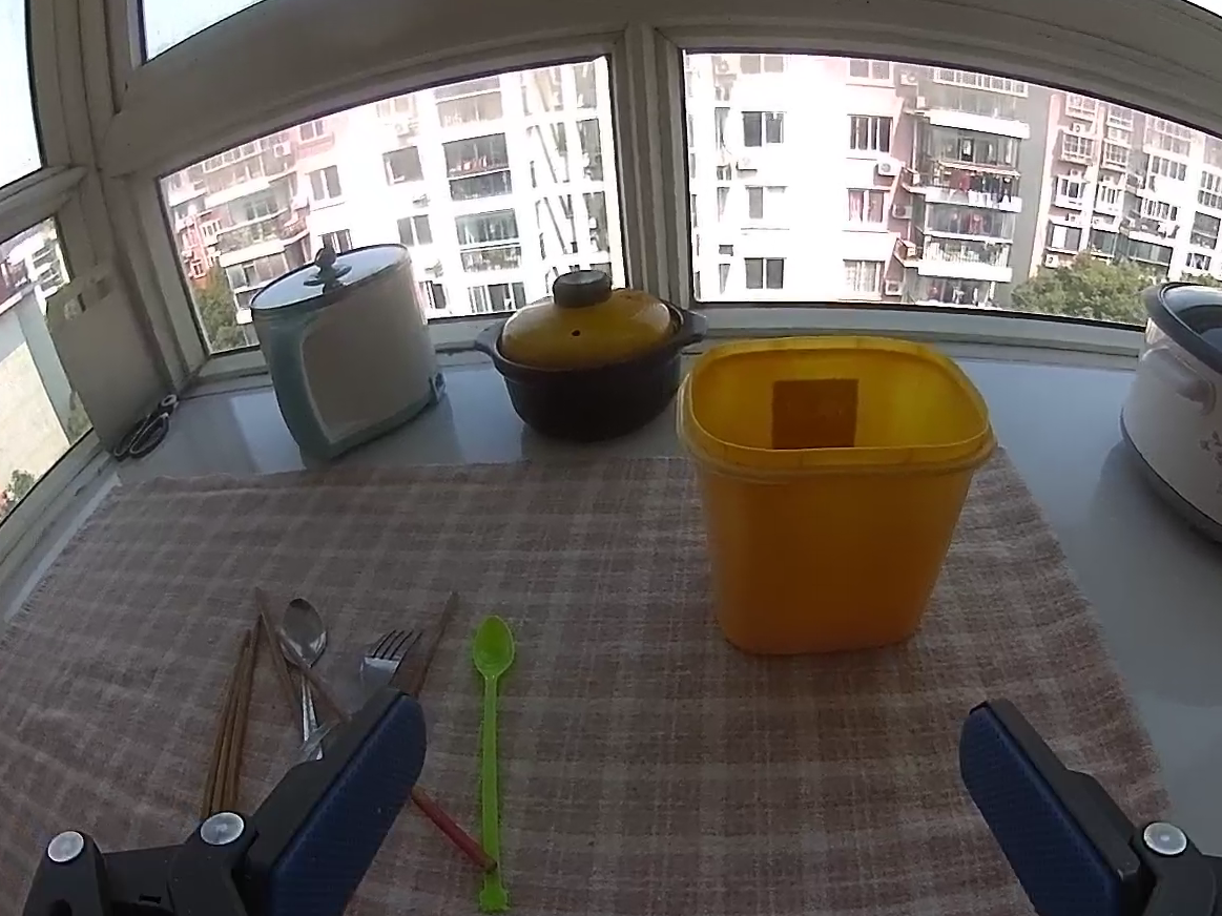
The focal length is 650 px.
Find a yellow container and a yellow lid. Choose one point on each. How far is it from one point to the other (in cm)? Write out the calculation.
Yellow container: pixel (789, 456), depth ≈ 25.5 cm
Yellow lid: pixel (591, 324), depth ≈ 49.1 cm
Gap across the image ≈ 17.0 cm
Depth gap = 49.1 − 25.5 = 23.6 cm
Total distance = √(gap across the image² + depth gap²) = √(17.0² + 23.6²) = 29.1 cm
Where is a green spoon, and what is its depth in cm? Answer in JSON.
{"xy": [492, 646], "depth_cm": 35.7}
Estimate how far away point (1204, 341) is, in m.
0.340
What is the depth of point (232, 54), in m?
0.434
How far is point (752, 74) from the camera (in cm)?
53.0
